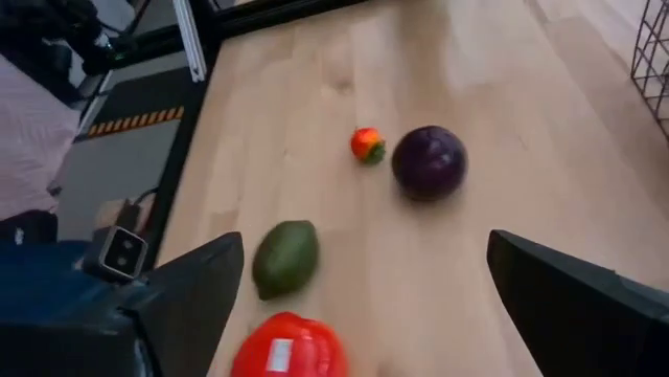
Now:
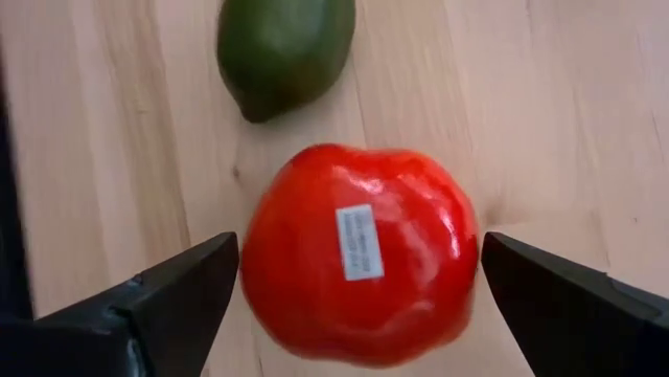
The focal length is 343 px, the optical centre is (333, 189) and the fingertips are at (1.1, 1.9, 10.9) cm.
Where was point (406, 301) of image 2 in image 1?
out of view
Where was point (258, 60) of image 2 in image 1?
[265, 274]
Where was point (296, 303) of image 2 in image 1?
out of view
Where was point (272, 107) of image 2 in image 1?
[270, 294]
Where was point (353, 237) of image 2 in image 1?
[280, 353]
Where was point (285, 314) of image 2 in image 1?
out of view
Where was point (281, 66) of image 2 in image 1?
[273, 278]
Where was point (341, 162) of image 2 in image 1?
[289, 321]
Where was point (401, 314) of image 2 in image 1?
out of view
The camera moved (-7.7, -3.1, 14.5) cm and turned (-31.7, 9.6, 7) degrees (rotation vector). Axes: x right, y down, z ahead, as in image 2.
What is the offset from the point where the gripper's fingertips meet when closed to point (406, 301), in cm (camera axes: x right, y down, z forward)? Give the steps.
In image 1: out of view, so can't triangulate
Depth by eye ≈ 9.1 cm
Right of the camera = (x - centre x) · depth / focal length = (406 - 333) · 9.1 / 343 = 1.9 cm
Down from the camera = (y - centre y) · depth / focal length = (301 - 189) · 9.1 / 343 = 3.0 cm
Offset = (right, down, depth) - fingertips = (1.9, 3.0, 9.1) - (1.1, 1.9, 10.9) = (0.8, 1.1, -1.8) cm
Would the fingertips close on that exact spot? yes
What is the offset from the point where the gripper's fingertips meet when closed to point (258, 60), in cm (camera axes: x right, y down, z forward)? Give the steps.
In image 1: (265, 274)
Lens distortion: small
Corrected for the turn = (265, 274) rotated by (31.7, -9.6, -7) degrees = (200, 91)
Shift in x = 200 - 258 = -58 px
Pixels from centre = 200 - 333 = -133 px
Depth = (focal length · move right - pixels from centre · move ahead) / shift = (343 · (-7.7) - (-133) · 14.5) / (-58) = (-2641.1 - (-1928.5)) / (-58) = -712.6 / (-58) = 12.3 cm
Right of the camera = (x - centre x) · depth / focal length = (258 - 333) · 12.3 / 343 = -2.7 cm
Down from the camera = (y - centre y) · depth / focal length = (60 - 189) · 12.3 / 343 = -4.6 cm
Offset = (right, down, depth) - fingertips = (-2.7, -4.6, 12.3) - (1.1, 1.9, 10.9) = (-3.8, -6.5, 1.4) cm
Would the fingertips close on that exact spot? no
